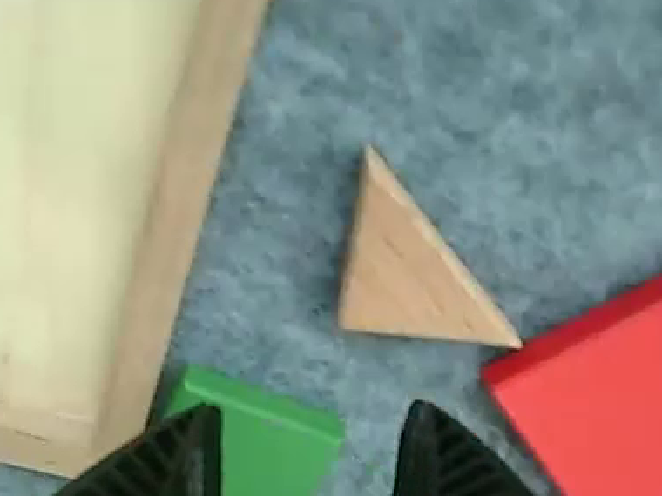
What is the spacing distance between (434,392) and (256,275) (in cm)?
4.4

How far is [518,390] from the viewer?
15.0 centimetres

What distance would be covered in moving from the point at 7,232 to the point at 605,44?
4.27 inches

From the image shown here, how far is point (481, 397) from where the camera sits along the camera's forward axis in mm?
162

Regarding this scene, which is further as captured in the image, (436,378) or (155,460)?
(436,378)

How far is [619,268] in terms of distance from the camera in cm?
15.1

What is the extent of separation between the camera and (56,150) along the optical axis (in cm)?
13.5

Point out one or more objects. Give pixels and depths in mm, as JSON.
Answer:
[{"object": "green square", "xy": [258, 460], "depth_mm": 157}, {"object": "red triangle", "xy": [647, 387], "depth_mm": 151}, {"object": "wooden triangle", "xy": [410, 282], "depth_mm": 141}]

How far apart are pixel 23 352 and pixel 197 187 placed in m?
0.05

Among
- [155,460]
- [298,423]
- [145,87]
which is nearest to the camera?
[155,460]

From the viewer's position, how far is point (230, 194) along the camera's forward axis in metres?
0.14

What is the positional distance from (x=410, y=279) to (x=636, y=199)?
4.3 centimetres

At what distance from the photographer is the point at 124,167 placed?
0.14m

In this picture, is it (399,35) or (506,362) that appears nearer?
(399,35)

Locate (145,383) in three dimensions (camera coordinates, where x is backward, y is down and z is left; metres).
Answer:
(-0.148, 0.026, 0.036)

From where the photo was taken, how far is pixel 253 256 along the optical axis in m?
0.15

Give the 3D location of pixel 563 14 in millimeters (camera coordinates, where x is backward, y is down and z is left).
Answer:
(-131, -37, -37)

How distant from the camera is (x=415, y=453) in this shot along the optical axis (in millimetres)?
115
